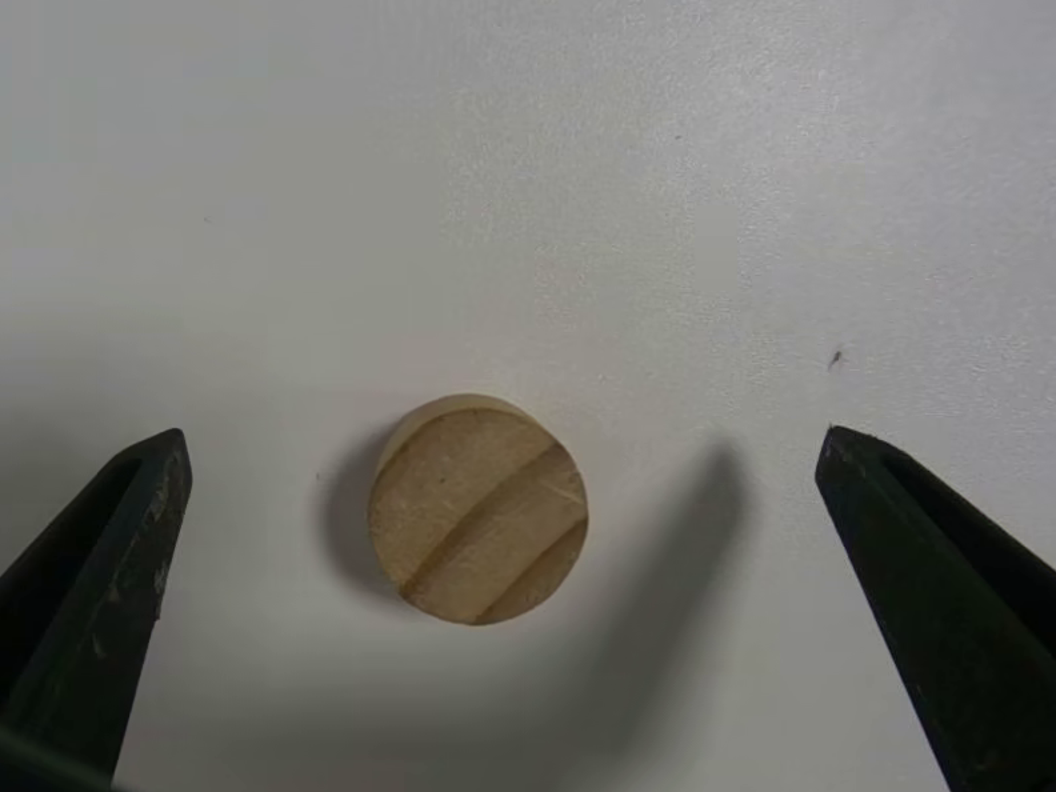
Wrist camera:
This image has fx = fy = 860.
The span of the small tan grooved wooden disc at (476, 503) from edge to edge is 32 millimeters.
From the lens, the small tan grooved wooden disc at (476, 503) is about 122 millimeters away.
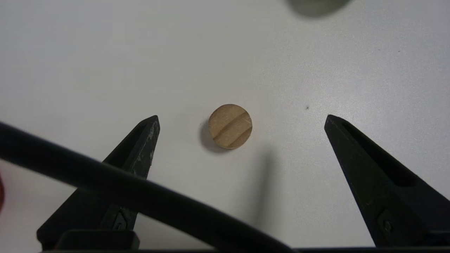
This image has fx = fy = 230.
From the lens, the small tan grooved wooden disc at (230, 120) is about 162 millimeters away.
